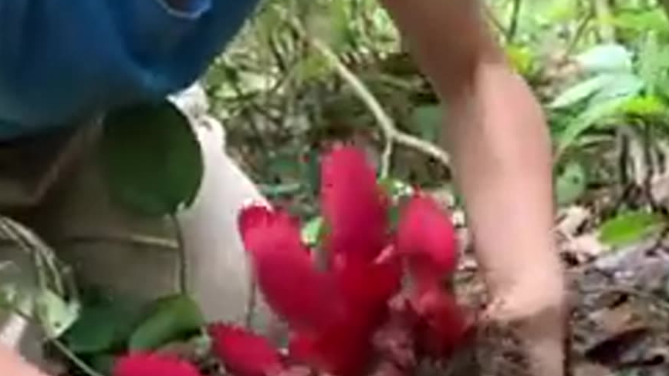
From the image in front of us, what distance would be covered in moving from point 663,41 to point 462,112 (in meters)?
0.40

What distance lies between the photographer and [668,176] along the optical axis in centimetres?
196

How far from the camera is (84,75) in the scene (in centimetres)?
147

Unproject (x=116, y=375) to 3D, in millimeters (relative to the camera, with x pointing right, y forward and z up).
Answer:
(-112, 1250, -97)

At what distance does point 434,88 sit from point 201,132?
230 mm

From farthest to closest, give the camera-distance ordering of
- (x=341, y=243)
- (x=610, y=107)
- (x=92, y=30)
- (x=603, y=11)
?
1. (x=603, y=11)
2. (x=610, y=107)
3. (x=92, y=30)
4. (x=341, y=243)

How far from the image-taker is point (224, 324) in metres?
1.30

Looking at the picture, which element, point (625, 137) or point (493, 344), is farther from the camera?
point (625, 137)

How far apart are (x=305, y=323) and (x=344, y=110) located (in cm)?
139

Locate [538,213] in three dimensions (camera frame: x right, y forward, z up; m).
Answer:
(0.13, 1.54, -0.02)

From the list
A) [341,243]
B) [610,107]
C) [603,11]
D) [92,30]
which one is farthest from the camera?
[603,11]

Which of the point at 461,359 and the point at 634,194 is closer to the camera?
the point at 461,359

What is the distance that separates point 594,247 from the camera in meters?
1.89

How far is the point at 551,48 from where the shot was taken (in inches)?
96.0

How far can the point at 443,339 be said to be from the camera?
97 centimetres

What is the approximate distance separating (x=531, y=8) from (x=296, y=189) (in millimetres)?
568

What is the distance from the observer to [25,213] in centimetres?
175

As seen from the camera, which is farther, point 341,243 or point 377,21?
point 377,21

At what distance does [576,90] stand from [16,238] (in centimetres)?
49

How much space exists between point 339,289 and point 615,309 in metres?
0.80

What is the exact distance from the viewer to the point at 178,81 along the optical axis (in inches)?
61.4

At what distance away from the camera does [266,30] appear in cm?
238

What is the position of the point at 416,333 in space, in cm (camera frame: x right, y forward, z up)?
(3, 96, -6)
